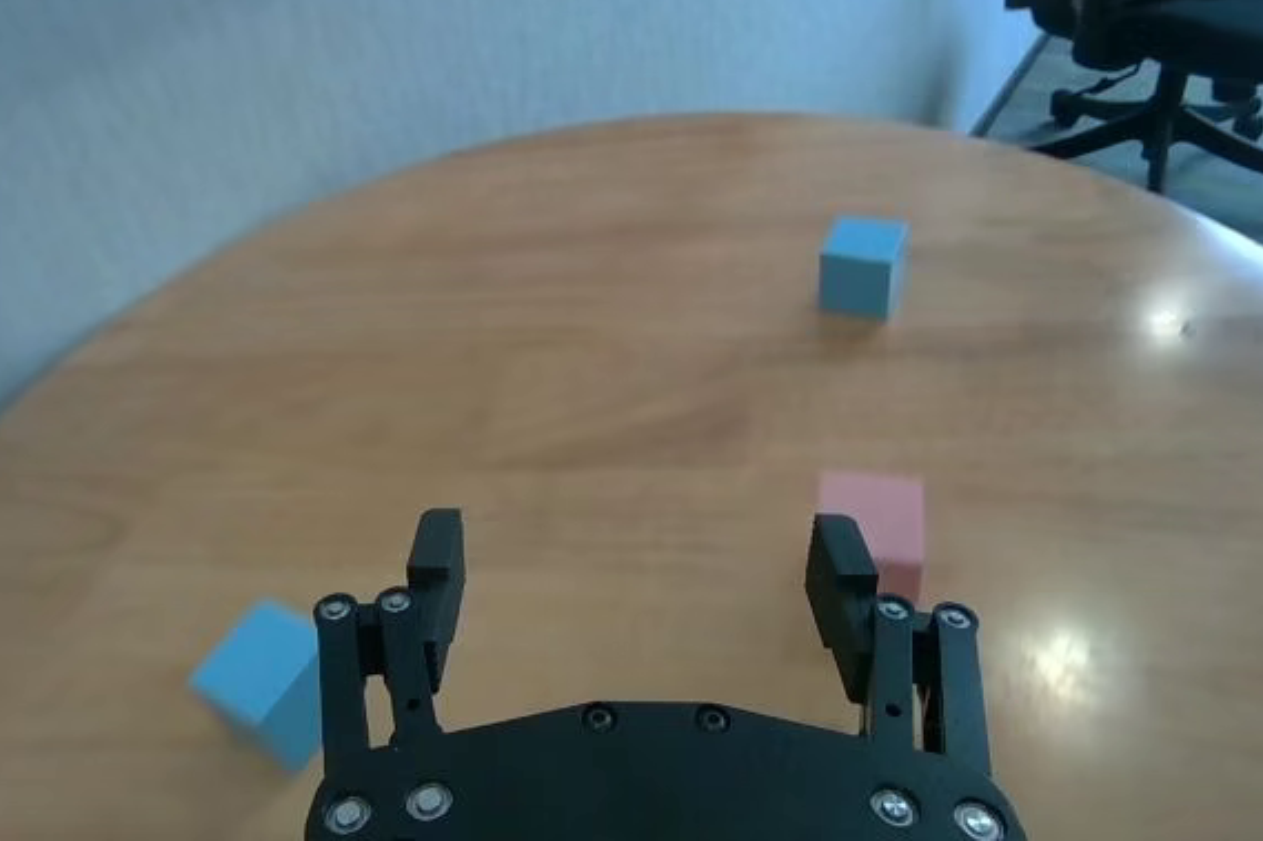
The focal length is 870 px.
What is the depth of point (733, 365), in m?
0.362
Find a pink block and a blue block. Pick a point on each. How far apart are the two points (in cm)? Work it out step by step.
Pink block: at (882, 502), depth ≈ 25.8 cm
Blue block: at (866, 251), depth ≈ 36.0 cm
Offset across the image ≈ 8.7 cm
Depth offset = 36.0 − 25.8 = 10.2 cm
Distance = √(offset across the image² + depth offset²) = √(8.7² + 10.2²) = 13.4 cm
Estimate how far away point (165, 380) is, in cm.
41.6
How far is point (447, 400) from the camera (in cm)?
37.4
